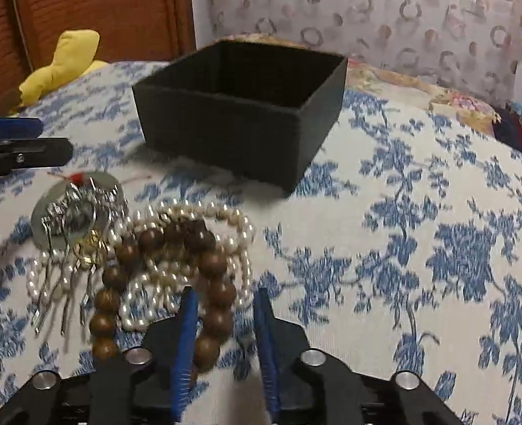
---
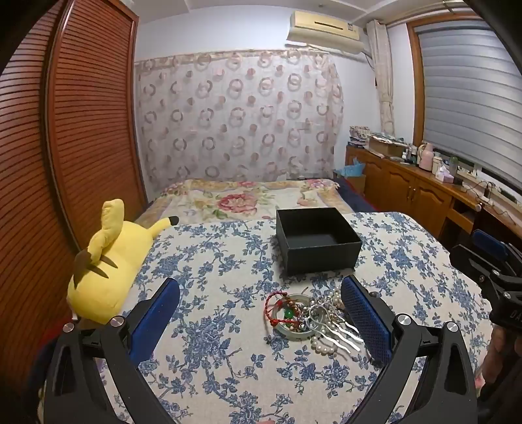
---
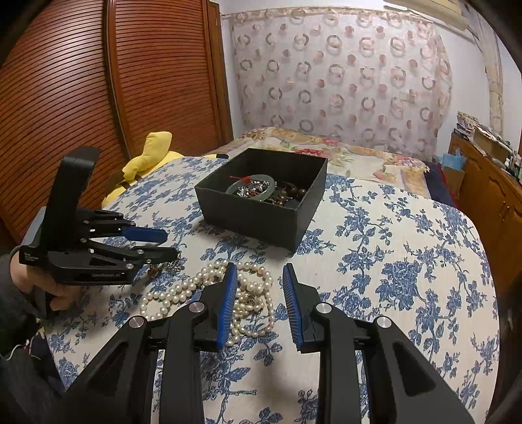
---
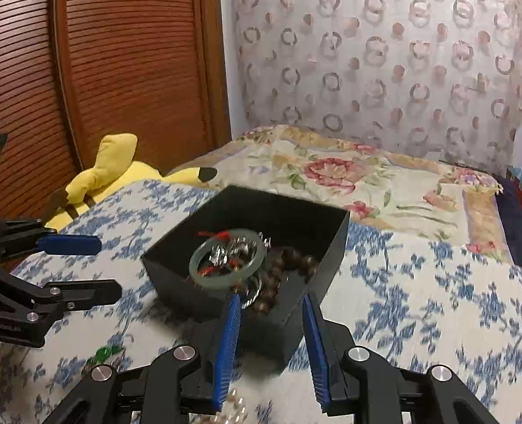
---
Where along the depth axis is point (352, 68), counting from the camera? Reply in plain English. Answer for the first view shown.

The camera is 1186 mm from point (352, 68).

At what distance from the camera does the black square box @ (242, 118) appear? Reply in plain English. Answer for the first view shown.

176 mm from the camera.

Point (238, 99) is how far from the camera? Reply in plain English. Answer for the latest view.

About 2242 mm.

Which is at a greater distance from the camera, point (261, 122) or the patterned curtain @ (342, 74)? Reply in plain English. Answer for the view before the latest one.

The farther one is point (261, 122).

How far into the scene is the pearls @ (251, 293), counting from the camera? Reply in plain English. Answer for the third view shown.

Close to 176 mm.

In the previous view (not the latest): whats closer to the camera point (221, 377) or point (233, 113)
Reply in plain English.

Point (221, 377), it seems.

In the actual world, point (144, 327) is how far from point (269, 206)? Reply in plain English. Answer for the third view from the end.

They're about 1157 mm apart.

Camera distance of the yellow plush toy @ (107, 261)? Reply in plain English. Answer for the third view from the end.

Estimated at 459 mm.

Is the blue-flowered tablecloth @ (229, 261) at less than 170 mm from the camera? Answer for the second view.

nope

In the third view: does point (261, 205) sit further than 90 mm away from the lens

yep

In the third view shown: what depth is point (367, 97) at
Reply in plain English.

Approximately 1455 mm.

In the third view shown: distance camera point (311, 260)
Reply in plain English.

Point (311, 260) sits about 200 mm away.

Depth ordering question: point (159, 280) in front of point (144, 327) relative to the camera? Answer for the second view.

nope

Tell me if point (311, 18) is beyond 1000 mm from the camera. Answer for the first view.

yep

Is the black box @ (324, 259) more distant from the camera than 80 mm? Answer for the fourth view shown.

yep

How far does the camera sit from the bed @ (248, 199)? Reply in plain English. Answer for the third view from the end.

Roughly 1298 mm from the viewpoint.

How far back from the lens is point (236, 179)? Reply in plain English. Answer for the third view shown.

The depth is 293 mm.

